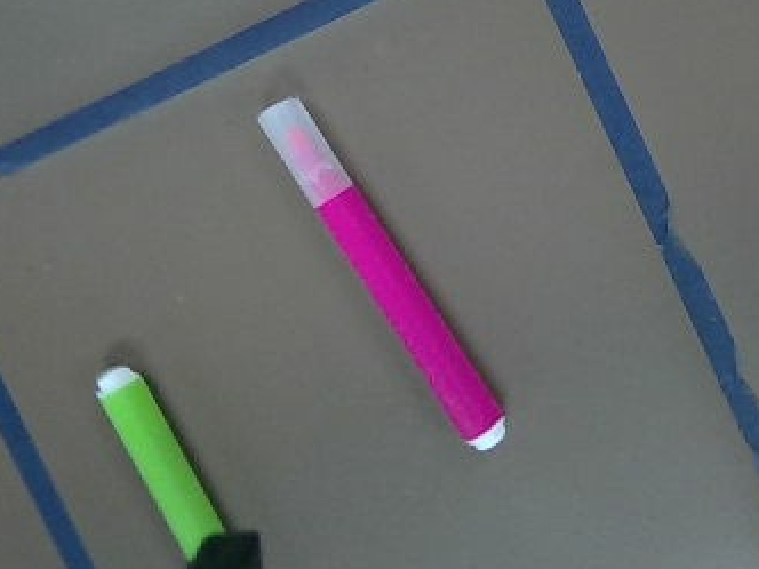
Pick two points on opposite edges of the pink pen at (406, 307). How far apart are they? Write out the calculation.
Real span ≈ 13.4 cm
Edge pixels: (275, 103), (495, 445)
Span in the image = sqrt((495 - 275)^2 + (445 - 103)^2) = 407 px
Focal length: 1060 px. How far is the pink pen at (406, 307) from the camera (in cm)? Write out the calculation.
Distance from the camera = focal length * real span / span in the image = 1060 * 13.4 / 407 = 34.9 cm
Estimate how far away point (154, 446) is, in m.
0.360
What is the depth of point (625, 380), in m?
0.351
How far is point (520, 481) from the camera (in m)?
0.359
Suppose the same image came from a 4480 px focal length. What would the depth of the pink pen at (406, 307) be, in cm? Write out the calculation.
Distance from the camera = focal length * real span / span in the image = 4480 * 13.4 / 407 = 147.5 cm
